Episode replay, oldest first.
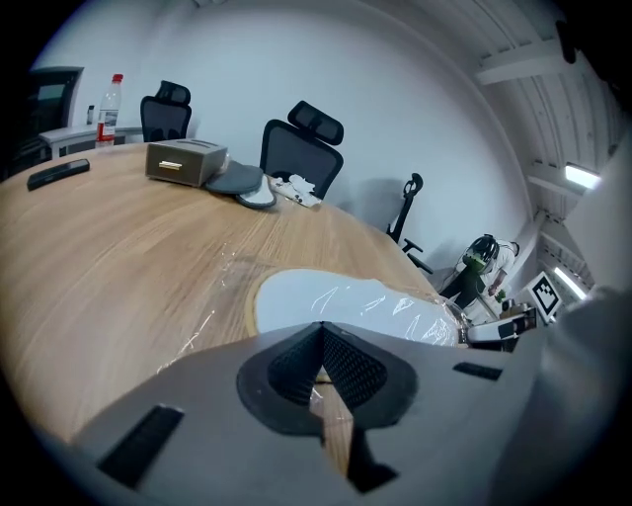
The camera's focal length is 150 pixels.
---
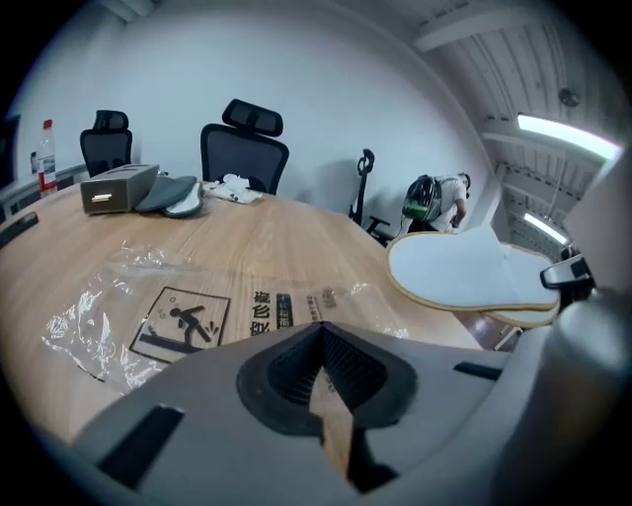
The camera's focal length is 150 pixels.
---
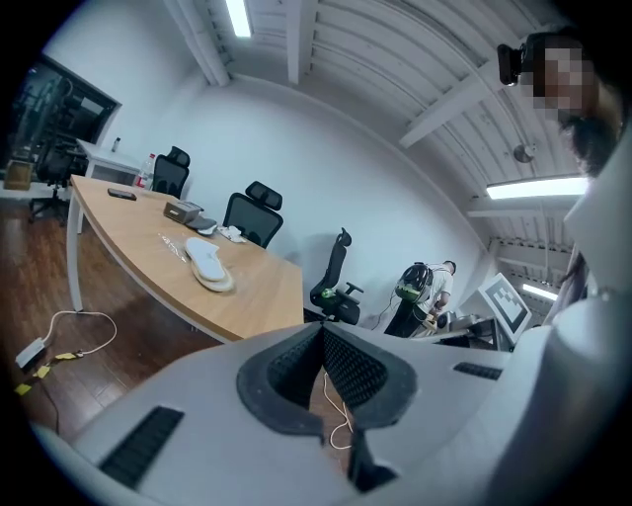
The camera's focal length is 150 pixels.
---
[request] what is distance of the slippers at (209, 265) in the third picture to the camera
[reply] Approx. 37.8 cm.
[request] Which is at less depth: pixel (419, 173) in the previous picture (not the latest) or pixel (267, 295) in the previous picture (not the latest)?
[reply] Pixel (267, 295) in the previous picture (not the latest).
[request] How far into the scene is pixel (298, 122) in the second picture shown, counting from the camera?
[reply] Approx. 103.0 cm.
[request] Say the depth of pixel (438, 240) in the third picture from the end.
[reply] Approx. 164.9 cm.
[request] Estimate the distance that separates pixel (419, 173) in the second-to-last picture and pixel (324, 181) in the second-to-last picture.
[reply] Approx. 128.0 cm.
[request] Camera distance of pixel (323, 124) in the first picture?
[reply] Approx. 76.1 cm.
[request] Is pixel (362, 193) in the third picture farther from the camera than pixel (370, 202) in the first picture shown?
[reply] Yes.
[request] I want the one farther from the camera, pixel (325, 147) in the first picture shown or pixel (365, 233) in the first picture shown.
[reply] Pixel (325, 147) in the first picture shown.
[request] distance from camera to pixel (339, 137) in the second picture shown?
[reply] Approx. 118.2 cm.
